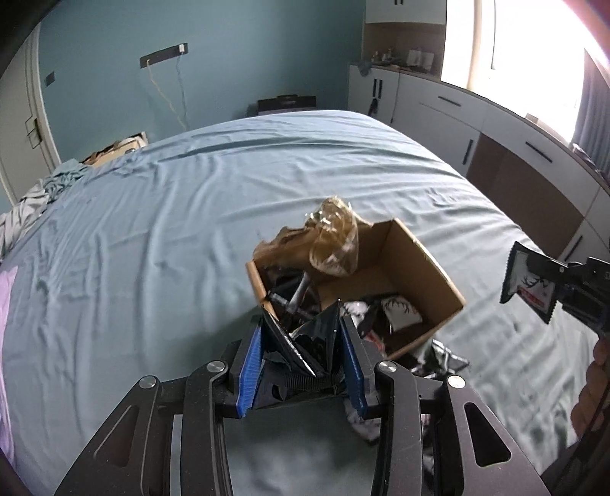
[request] How far is the point at x=375, y=442 from me, looking through this camera, in millimetres? Reply in plain English.
[reply] The depth of the point at x=375, y=442 is 171 mm.
[request] distance the point at x=409, y=384 and the point at x=375, y=442
I need it in millimetres. Reply in plain English.
[reply] A string stretched from the point at x=409, y=384 to the point at x=375, y=442 would measure 177 mm.
[request] What's the camera's distance to the point at x=185, y=307, in millimetres? Reply in plain English.
[reply] Relative to the camera, the point at x=185, y=307 sits at a depth of 265 mm.
[request] Which is further off, the point at x=409, y=384 or the point at x=277, y=160? Reply in plain English.
[reply] Of the two, the point at x=409, y=384 and the point at x=277, y=160, the farther is the point at x=277, y=160.
